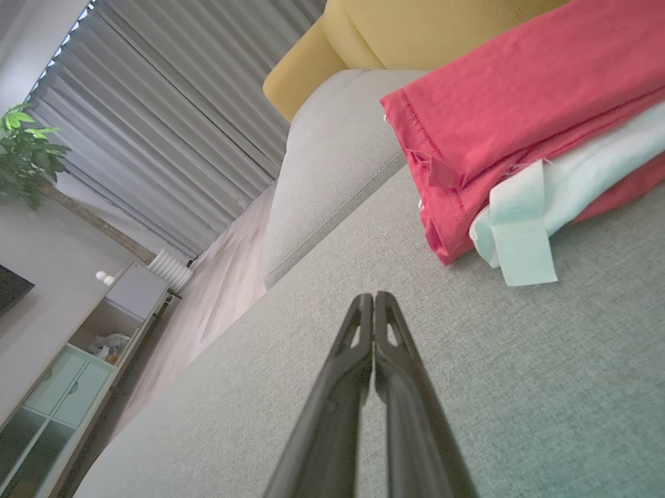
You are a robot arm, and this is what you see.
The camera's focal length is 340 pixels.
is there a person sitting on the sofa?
no, nobody's there
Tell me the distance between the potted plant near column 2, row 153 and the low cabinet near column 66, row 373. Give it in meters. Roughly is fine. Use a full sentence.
As the crow flies, the potted plant near column 2, row 153 to the low cabinet near column 66, row 373 is 1.8m.
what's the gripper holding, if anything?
nothing, it's empty
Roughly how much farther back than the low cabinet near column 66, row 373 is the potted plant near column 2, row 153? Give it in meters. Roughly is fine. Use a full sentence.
Measured from the camera, the potted plant near column 2, row 153 sits behind the low cabinet near column 66, row 373 by 0.7m.
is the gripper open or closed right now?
the gripper is closed, with its two fingertips together.
